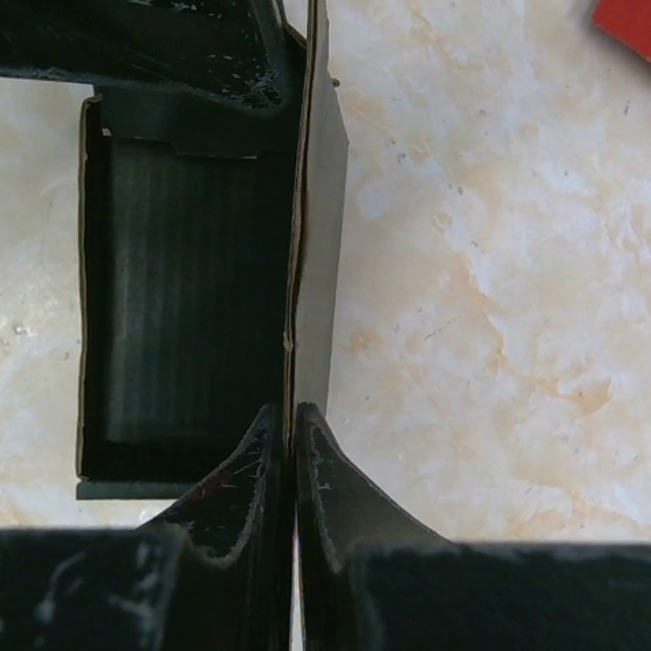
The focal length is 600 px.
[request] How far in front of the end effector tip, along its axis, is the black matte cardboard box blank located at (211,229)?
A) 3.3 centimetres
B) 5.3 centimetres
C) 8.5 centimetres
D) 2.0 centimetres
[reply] C)
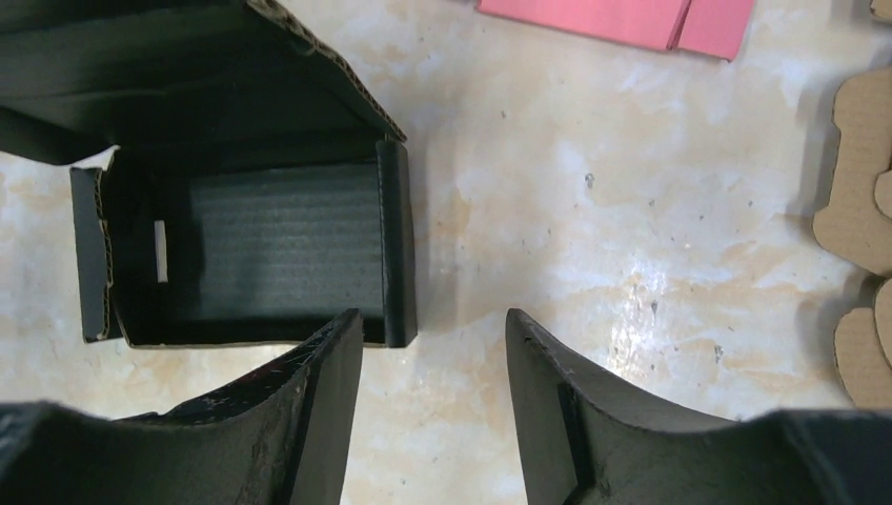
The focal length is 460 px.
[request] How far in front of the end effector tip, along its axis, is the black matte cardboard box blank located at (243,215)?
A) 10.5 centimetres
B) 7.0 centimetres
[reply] B)
